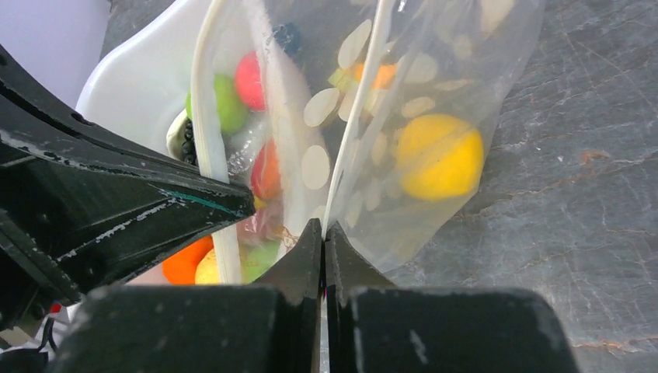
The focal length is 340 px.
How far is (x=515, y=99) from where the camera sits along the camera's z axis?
0.32 m

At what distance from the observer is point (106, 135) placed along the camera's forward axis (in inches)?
5.62

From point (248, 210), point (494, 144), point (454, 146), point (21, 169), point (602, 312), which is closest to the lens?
point (21, 169)

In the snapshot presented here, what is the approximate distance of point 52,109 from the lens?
5.17 inches

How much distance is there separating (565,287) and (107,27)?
3.041 ft

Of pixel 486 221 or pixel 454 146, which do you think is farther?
pixel 486 221

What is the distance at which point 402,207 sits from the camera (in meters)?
0.20

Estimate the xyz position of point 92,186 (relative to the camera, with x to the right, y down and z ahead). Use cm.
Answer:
(-9.3, 0.0, 13.1)

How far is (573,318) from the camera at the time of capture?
264mm

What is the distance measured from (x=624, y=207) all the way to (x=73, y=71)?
98.5cm

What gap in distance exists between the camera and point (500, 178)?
0.31 m

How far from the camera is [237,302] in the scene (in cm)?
3.3

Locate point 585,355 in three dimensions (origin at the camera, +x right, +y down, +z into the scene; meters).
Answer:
(0.197, 0.130, 0.257)

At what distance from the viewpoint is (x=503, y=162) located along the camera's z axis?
0.31 meters

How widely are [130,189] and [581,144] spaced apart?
13.23 inches

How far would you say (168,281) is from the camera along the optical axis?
15.84 inches

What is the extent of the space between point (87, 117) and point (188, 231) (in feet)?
1.15

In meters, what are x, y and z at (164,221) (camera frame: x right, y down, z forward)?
(-0.074, 0.016, 0.149)

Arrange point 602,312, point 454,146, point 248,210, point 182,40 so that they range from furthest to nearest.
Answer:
point 182,40, point 602,312, point 454,146, point 248,210

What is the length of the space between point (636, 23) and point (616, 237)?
0.605 feet

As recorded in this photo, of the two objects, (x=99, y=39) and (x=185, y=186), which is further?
(x=99, y=39)

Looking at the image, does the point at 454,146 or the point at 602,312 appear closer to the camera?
the point at 454,146

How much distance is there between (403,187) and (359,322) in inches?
6.51
